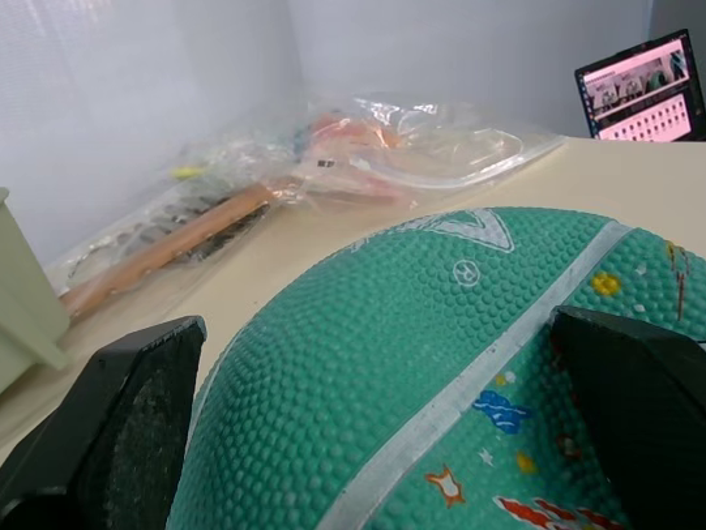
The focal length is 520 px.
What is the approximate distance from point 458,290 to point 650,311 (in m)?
0.039

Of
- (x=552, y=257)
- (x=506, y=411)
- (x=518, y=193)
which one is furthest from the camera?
(x=518, y=193)

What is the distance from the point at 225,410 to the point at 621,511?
6.8cm

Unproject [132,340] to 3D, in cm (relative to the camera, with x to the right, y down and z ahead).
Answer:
(-3.6, 1.2, 8.2)

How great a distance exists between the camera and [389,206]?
49.0cm

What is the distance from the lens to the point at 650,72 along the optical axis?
0.997m

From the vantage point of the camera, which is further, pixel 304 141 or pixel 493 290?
pixel 304 141

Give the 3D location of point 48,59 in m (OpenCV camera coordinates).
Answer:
(-0.340, -0.230, 0.560)

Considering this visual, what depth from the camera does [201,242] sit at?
1.567ft

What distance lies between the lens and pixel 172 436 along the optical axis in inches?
3.28

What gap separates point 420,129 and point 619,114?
580 millimetres

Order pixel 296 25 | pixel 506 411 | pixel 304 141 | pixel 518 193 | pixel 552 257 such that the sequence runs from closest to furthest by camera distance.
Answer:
pixel 506 411 < pixel 552 257 < pixel 518 193 < pixel 304 141 < pixel 296 25

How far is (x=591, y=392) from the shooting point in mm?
91

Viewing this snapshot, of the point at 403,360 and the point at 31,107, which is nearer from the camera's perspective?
the point at 403,360

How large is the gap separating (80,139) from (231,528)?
635 millimetres

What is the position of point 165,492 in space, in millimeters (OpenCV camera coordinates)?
(-30, 36, 79)

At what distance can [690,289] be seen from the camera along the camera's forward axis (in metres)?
0.105

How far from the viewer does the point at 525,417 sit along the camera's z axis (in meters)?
0.092

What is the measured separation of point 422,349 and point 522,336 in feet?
0.077

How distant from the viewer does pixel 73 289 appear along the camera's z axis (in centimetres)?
40.3

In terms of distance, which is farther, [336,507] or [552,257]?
[552,257]

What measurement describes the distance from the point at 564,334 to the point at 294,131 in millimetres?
606

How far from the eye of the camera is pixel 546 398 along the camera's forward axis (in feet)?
0.313
